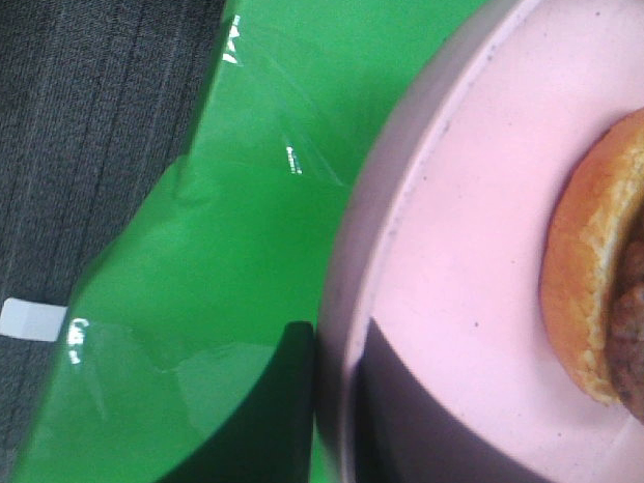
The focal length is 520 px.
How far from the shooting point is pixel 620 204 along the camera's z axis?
14.3 cm

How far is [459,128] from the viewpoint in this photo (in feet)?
0.40

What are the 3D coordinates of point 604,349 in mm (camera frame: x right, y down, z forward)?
(79, 30, 149)

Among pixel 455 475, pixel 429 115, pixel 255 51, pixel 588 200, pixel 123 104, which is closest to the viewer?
pixel 455 475

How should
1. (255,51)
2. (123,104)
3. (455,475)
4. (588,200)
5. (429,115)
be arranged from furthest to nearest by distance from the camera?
(123,104)
(255,51)
(588,200)
(429,115)
(455,475)

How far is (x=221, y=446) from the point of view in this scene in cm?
7.0

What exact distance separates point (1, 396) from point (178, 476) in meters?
1.03

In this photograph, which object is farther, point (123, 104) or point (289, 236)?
point (123, 104)

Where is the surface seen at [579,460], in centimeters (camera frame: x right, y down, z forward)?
(8.1, 6.9, 16.8)

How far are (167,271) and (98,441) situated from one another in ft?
0.25

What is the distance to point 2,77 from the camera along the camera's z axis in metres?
0.78

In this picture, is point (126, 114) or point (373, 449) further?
point (126, 114)

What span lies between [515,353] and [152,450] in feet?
0.54

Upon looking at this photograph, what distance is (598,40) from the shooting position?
0.13m

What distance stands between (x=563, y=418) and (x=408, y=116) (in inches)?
4.75

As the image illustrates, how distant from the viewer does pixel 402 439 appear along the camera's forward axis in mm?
73

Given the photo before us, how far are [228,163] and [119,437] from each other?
0.410ft

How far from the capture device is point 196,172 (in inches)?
7.86

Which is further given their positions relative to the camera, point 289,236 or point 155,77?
point 155,77

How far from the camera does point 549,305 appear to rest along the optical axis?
0.16 metres

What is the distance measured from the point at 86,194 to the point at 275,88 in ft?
2.49

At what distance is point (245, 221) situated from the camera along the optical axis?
21.8cm

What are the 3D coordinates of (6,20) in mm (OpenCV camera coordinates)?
(-462, -325, 753)
